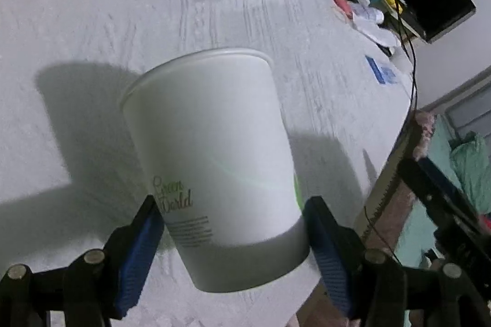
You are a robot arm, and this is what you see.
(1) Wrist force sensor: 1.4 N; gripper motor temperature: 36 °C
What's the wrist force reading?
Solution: The wrist force sensor reads 1.4 N.
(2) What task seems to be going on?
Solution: Gripping a paper cup.
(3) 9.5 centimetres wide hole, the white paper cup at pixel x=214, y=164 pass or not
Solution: yes
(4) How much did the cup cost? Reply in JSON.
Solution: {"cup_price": null, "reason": "can't tell from the photo"}
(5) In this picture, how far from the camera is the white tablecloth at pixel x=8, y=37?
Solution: 13.1 centimetres
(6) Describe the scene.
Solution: A white paper cup with green lettering sits between two dark gripper fingers over a pale, streaky surface. Shadows fall across the surface on both sides of the cup. At the right are a dark cable, some small items near the surface's edge, and green fabric beyond it.
